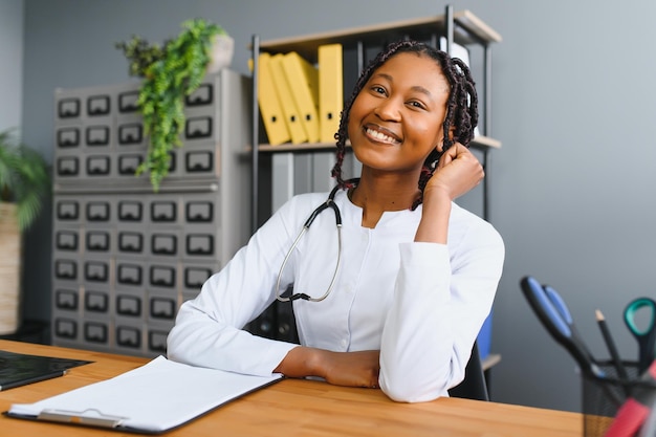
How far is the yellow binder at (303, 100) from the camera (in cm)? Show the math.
Edges: (288, 53), (318, 141)
Real span across the line of sight: about 37.1 cm
Apparent span = sqrt((318 - 288)^2 + (141 - 53)^2) = 93 px
Focal length: about 650 px
Depth = focal length * real span / apparent span = 650 * 37.1 / 93 = 259.3 cm
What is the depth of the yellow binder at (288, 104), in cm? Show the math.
Edges: (273, 55), (300, 143)
Real span across the line of sight: about 37.2 cm
Apparent span = sqrt((300 - 273)^2 + (143 - 55)^2) = 92 px
Depth = focal length * real span / apparent span = 650 * 37.2 / 92 = 262.8 cm
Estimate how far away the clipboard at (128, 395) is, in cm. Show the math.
Edges: (7, 414), (280, 376)
Real span across the line of sight: about 36.7 cm
Apparent span = sqrt((280 - 7)^2 + (414 - 376)^2) = 276 px
Depth = focal length * real span / apparent span = 650 * 36.7 / 276 = 86.4 cm
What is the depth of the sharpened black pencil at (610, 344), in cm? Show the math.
Edges: (596, 309), (625, 379)
Real span across the line of sight: about 7.1 cm
Apparent span = sqrt((625 - 596)^2 + (379 - 309)^2) = 76 px
Depth = focal length * real span / apparent span = 650 * 7.1 / 76 = 60.7 cm
